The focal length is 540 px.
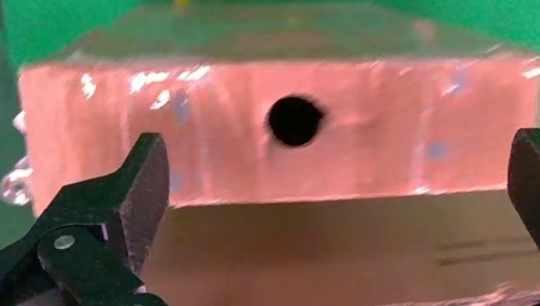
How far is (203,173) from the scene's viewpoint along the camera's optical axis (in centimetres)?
21.3

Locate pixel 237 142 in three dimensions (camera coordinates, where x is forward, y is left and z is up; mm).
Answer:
(209, 12, 4)

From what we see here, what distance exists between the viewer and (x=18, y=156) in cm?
44.5

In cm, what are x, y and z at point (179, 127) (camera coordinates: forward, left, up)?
(20.6, 3.3, 1.0)

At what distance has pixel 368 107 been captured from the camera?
0.671ft

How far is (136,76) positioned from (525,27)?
1.048ft

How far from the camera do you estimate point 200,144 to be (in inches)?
8.21

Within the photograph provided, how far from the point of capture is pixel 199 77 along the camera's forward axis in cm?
20.0

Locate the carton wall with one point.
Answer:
[334, 259]

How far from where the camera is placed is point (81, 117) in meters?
0.20

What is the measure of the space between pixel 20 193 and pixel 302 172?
12.56 inches

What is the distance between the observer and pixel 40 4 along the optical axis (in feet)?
1.30

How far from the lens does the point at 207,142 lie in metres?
0.21
